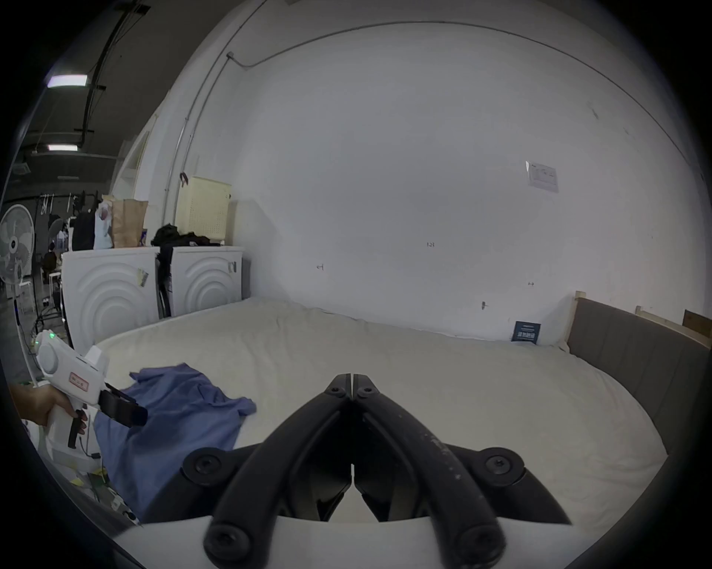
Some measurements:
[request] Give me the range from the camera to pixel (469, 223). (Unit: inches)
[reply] The camera is 39.0 in from pixel (469, 223).
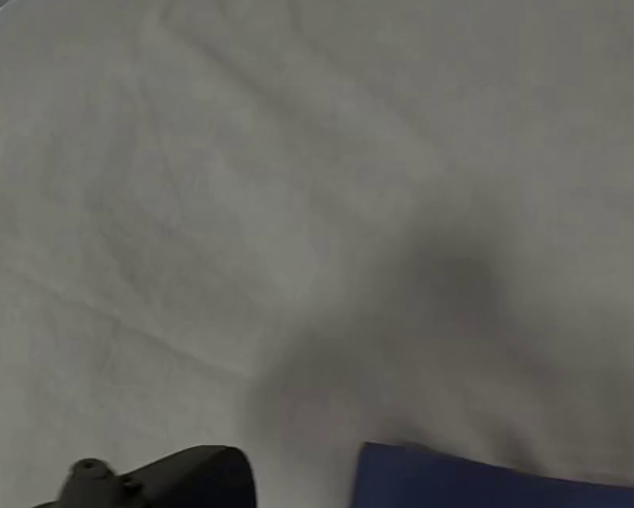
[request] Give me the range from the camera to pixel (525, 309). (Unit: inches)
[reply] The camera is 6.5 in from pixel (525, 309).
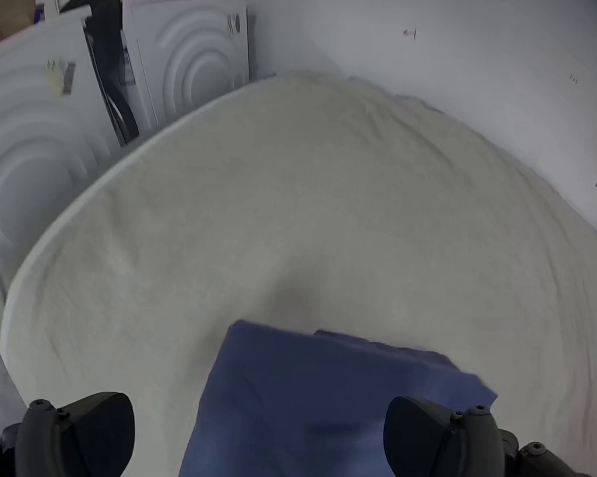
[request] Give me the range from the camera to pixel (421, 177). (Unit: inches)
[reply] The camera is 15.6 in from pixel (421, 177).
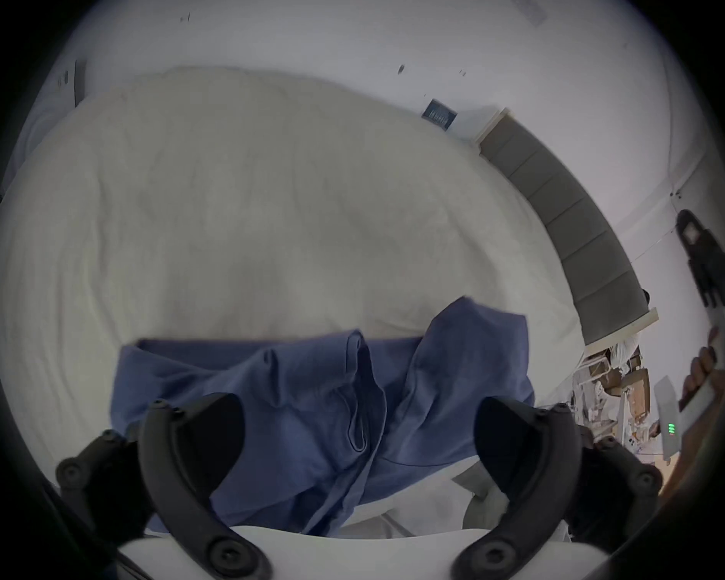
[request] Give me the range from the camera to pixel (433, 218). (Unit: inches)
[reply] The camera is 14.1 in from pixel (433, 218).
